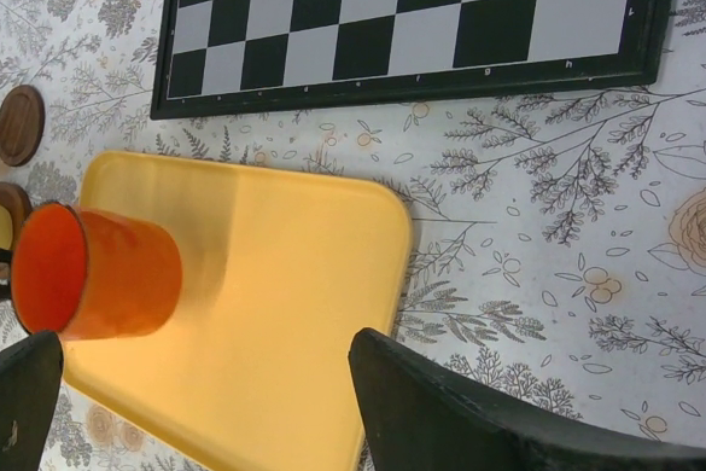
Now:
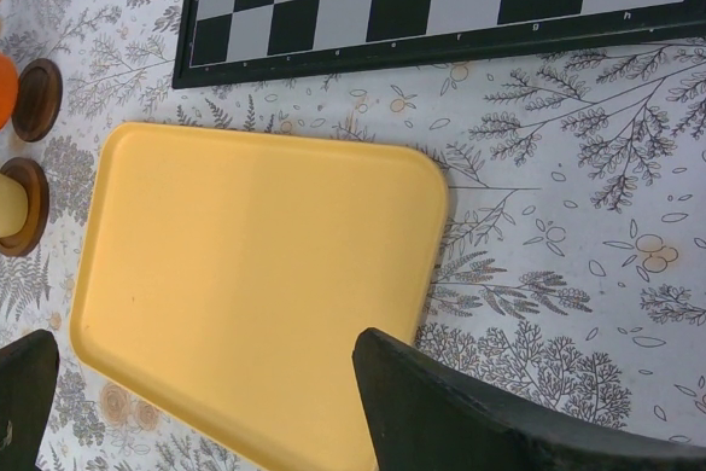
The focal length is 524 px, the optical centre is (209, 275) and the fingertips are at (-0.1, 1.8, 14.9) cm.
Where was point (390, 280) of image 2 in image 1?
[360, 307]
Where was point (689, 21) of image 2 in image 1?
[624, 72]
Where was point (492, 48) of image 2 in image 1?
[450, 90]
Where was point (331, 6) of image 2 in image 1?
[299, 45]
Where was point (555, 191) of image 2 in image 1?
[510, 225]
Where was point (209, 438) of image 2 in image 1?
[191, 460]
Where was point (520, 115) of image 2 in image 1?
[477, 152]
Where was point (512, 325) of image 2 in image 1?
[473, 352]
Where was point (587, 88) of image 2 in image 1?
[537, 128]
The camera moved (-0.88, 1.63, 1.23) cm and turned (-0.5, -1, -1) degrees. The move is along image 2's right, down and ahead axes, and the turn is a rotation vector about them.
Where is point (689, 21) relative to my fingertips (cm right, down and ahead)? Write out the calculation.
Same point in image 1: (624, 72)
Lens distortion: small
Without the rotation = (624, 72) rotated by (0.5, 1, 1) degrees = (644, 71)
Parallax in y = 71 − 21 = 50 px
Pixels from centre = 71 − 275 = -204 px
Depth = (focal length × move down − pixels from centre × move ahead) ÷ parallax = (524 × 1.63 − (-204) × 1.23) ÷ 50 = (854.12 − (-250.92)) ÷ 50 = 1105.04 ÷ 50 = 22.1 cm
Right of the camera ≈ 20.5 cm
Down from the camera ≈ -10.8 cm
Offset = (right, down, depth) − fingertips = (20.5, -10.8, 22.1) − (-0.1, 1.8, 14.9) = (20.6, -12.6, 7.2) cm
Is that point where the fingertips would close? no
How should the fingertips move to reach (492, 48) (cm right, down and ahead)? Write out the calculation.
Same point in image 1: (450, 90)
Lens distortion: small
Without the rotation = (450, 90) rotated by (0.5, 1, 1) degrees = (465, 88)
Parallax in y = 88 − 48 = 40 px
Pixels from centre = 88 − 275 = -187 px
Depth = (focal length × move down − pixels from centre × move ahead) ÷ parallax = (524 × 1.63 − (-187) × 1.23) ÷ 40 = (854.12 − (-230.01)) ÷ 40 = 1084.13 ÷ 40 = 27.1 cm
Right of the camera ≈ 14.9 cm
Down from the camera ≈ -11.8 cm
Offset = (right, down, depth) − fingertips = (14.9, -11.8, 27.1) − (-0.1, 1.8, 14.9) = (15.0, -13.6, 12.2) cm
Is that point where the fingertips would close? no
